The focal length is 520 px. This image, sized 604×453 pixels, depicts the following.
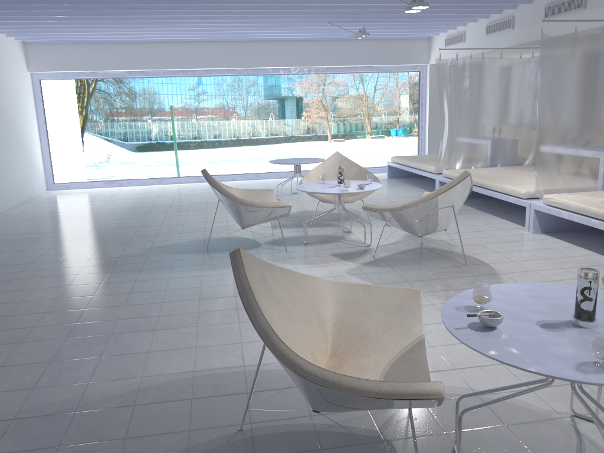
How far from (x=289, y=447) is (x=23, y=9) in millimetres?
6047

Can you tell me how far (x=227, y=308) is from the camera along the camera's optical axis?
342 cm

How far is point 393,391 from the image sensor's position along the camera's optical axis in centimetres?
150

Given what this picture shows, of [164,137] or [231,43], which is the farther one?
[164,137]

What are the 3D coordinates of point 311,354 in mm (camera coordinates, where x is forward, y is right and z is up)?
(2042, 38, -498)

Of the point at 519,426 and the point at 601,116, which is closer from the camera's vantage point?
the point at 519,426

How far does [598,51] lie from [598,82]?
284 mm

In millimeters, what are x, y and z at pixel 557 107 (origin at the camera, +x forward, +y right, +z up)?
(4934, 2412, 1121)

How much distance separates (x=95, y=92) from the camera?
10.5 m

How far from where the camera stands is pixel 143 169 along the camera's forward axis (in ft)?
36.1

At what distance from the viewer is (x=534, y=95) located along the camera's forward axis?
722cm

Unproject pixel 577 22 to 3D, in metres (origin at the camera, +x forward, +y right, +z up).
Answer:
(5.76, 3.03, 2.24)

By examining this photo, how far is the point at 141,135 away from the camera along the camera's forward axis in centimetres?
1086

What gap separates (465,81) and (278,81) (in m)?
5.01

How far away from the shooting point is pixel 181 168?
11119 mm

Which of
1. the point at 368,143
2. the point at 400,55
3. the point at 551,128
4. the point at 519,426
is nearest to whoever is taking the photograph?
the point at 519,426

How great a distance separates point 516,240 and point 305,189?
202 cm

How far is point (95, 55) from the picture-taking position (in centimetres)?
877

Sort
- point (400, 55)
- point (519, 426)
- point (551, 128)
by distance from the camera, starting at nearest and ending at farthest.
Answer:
point (519, 426) → point (551, 128) → point (400, 55)

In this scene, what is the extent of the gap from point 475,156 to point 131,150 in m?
6.98

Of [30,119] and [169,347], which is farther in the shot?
[30,119]

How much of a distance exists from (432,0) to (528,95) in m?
1.99

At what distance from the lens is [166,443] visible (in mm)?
2044
